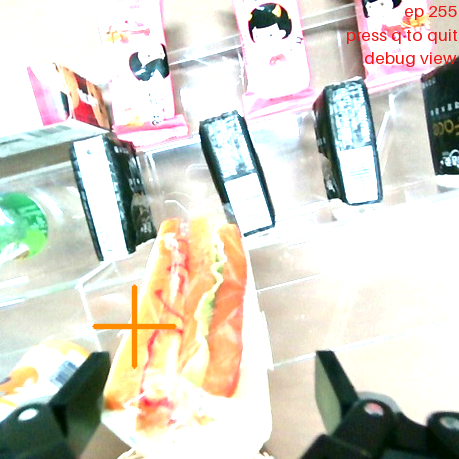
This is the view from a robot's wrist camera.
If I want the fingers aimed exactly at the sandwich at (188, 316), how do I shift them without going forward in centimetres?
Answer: Approximately 1.0 centimeters to the left and 1.9 centimeters up.
